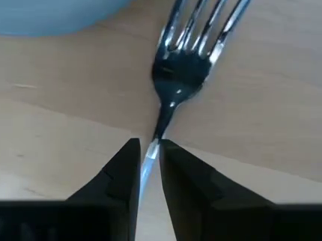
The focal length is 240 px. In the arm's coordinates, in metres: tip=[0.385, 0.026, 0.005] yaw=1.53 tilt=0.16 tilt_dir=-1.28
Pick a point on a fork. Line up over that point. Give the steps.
Fork: pixel (191, 49)
Going straight down, the gripper lands at: (155, 138)
Gap right in the picture ≈ 0.013 m
Gap up in the picture ≈ 0.043 m
Picture right, in the arm's axes = (cos(yaw), sin(yaw)) = (cos(1.53), sin(1.53)) = (0.041, 0.999)
Picture up, in the arm's axes = (-sin(yaw), cos(yaw)) = (-0.999, 0.041)
Move = gap right × picture right + gap up × picture up = 0.013 × (0.041, 0.999) + 0.043 × (-0.999, 0.041) = (-0.042, 0.015) m
Goal = tip + move = (0.385, 0.026) + (-0.042, 0.015) = (0.343, 0.041) m
Distance to move = √((-0.042)² + 0.015²) = 0.045 m
Lined up already (within 0.02 m)? 0.045 ≥ 0.02, so no
